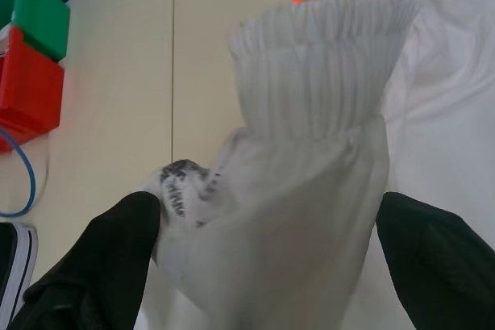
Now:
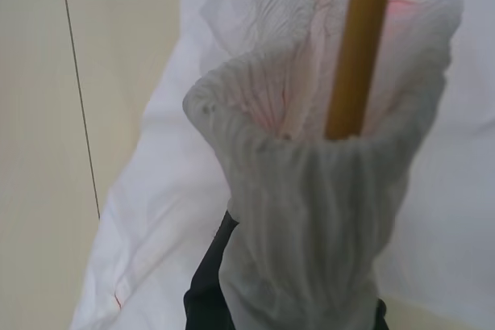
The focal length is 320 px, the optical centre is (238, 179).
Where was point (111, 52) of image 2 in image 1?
[204, 92]
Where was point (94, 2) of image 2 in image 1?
[196, 57]
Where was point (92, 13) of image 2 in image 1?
[192, 64]
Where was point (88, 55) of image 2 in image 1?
[183, 93]
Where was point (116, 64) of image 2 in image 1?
[207, 101]
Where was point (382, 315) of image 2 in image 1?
on the gripper
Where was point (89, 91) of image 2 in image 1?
[179, 120]
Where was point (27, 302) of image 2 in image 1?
hidden
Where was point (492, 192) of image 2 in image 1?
out of view
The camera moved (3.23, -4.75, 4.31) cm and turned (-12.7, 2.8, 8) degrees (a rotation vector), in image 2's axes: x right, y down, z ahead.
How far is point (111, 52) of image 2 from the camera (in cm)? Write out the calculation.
Same point in image 1: (204, 92)
Lens distortion: small
Corrected for the turn = (204, 92) rotated by (12.7, -2.8, -8) degrees = (166, 16)
Parallax in x = 166 − 111 = 55 px
Pixels from centre = 166 − 238 = -72 px
Depth = (focal length × move right − pixels from centre × move ahead) ÷ parallax = (320 × 3.23 − (-72) × 4.31) ÷ 55 = (1033.6 − (-310.32)) ÷ 55 = 1343.92 ÷ 55 = 24.4 cm
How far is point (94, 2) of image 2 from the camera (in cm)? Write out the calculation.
Same point in image 1: (196, 57)
Lens distortion: small
Corrected for the turn = (196, 57) rotated by (12.7, -2.8, -8) degrees = (150, -25)
Parallax in x = 150 − 94 = 56 px
Pixels from centre = 150 − 238 = -88 px
Depth = (focal length × move right − pixels from centre × move ahead) ÷ parallax = (320 × 3.23 − (-88) × 4.31) ÷ 56 = (1033.6 − (-379.28)) ÷ 56 = 1412.88 ÷ 56 = 25.2 cm
